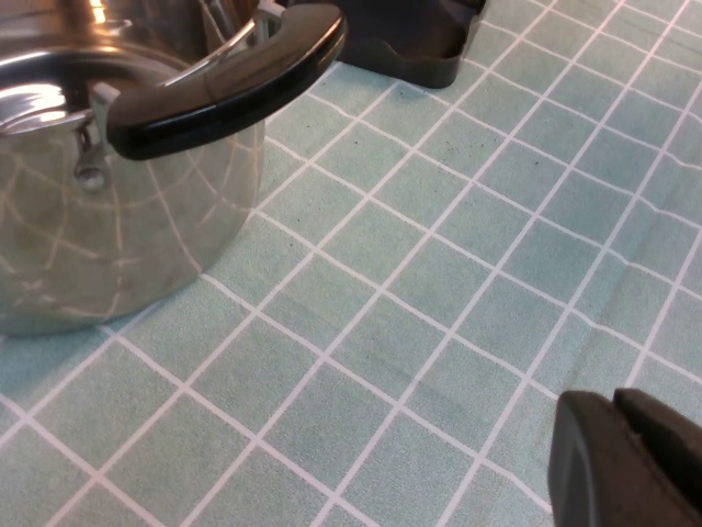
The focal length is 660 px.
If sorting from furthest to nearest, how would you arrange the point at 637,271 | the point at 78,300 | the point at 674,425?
the point at 637,271
the point at 78,300
the point at 674,425

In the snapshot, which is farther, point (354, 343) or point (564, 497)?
point (354, 343)

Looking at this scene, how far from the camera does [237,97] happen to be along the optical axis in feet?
0.56

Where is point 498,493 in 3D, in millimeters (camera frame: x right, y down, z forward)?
(65, 95, 286)

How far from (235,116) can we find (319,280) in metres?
0.18

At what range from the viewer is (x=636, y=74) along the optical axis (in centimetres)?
47.9

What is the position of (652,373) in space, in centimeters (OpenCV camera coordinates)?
(15.0, 5.0, 32.9)

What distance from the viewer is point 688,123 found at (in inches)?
17.72

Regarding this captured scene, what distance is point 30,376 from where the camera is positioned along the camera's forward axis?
29.8cm

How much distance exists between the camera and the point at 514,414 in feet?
1.01

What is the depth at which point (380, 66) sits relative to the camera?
0.45m

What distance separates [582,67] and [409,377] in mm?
290

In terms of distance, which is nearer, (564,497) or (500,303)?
(564,497)

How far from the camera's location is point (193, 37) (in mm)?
387

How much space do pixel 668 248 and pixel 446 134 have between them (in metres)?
0.15

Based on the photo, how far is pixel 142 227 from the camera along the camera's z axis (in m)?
0.26

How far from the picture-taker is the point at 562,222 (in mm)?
385

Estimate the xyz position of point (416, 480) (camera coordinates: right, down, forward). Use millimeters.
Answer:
(30, 90, 286)

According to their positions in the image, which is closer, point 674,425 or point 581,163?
point 674,425

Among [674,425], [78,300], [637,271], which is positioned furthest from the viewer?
[637,271]

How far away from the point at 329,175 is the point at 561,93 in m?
0.18

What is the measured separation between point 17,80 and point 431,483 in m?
0.32

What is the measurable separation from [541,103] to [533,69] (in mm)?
37
